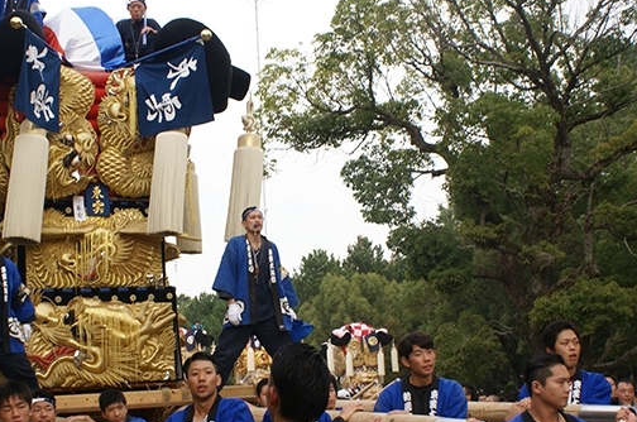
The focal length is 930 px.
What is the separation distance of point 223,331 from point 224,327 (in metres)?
0.03

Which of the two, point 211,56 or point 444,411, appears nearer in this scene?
point 444,411

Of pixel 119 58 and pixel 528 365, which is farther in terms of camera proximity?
pixel 119 58

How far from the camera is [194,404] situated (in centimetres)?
523

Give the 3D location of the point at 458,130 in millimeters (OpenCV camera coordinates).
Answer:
(3052, -1756, 20546)

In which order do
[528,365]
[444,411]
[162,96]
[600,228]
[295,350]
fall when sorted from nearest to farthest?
[295,350] < [528,365] < [444,411] < [162,96] < [600,228]

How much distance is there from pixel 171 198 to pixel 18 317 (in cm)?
199

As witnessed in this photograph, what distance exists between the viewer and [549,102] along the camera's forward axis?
69.2ft

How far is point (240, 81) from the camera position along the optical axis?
34.5 feet

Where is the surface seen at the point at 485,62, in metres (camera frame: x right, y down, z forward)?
(3.65, -3.24, 20.53)

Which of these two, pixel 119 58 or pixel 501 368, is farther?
pixel 501 368

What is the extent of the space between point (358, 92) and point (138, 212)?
43.0 feet

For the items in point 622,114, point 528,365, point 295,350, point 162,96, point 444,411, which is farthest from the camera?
point 622,114

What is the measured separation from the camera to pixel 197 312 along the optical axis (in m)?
66.7

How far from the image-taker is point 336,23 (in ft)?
71.6

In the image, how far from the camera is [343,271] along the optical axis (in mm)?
58432

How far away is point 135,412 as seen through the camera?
27.2 ft

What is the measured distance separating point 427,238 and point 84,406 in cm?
1423

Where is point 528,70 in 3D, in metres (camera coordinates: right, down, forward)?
(4.61, -3.09, 20.71)

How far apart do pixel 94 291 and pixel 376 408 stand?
12.7 feet

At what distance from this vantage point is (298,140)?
872 inches

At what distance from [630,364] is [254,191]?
18200 millimetres

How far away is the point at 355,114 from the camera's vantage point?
21.8 meters
